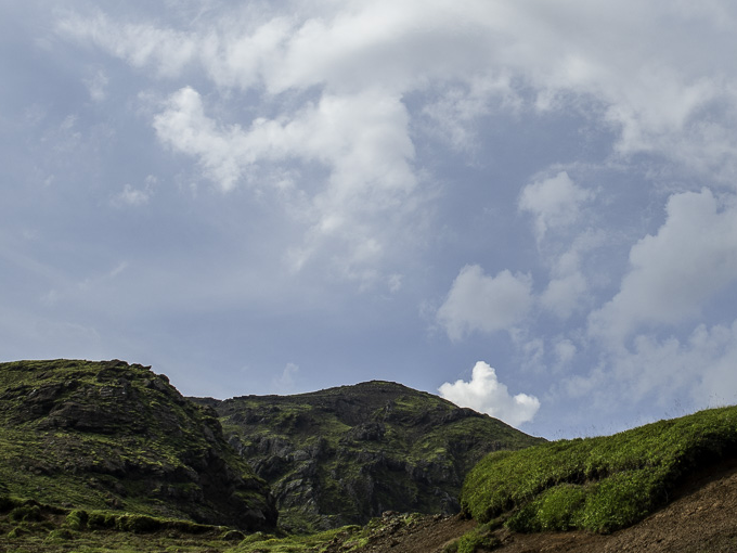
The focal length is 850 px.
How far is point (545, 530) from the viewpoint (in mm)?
25649

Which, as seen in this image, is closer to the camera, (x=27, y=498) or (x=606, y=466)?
(x=606, y=466)

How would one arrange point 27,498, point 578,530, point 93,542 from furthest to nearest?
point 27,498
point 93,542
point 578,530

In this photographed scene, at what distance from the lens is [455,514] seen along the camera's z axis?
115 feet

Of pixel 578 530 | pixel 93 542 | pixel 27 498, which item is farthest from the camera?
pixel 27 498

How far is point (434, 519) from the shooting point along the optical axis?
1476 inches

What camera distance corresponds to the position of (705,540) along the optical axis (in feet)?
61.6

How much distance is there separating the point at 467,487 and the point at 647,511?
38.0 feet

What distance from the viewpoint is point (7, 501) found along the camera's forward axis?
68.6 m

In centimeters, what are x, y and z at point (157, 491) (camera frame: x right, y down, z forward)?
(-1780, 1958, 9052)

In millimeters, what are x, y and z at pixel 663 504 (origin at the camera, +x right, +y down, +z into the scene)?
(7929, 6140, 22351)

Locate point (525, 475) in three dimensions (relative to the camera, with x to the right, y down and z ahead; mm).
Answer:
(5443, 6632, 28987)

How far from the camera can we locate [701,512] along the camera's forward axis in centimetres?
2053

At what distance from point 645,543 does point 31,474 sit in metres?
70.8

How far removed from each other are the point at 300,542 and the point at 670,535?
3598 centimetres

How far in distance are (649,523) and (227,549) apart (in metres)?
37.2

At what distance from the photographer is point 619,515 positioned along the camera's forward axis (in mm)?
22800

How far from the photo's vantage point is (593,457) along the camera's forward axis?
26279mm

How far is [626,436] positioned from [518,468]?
4.84 meters

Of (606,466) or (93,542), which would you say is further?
(93,542)

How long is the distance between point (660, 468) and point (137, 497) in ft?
236

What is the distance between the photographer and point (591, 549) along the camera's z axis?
22.5m
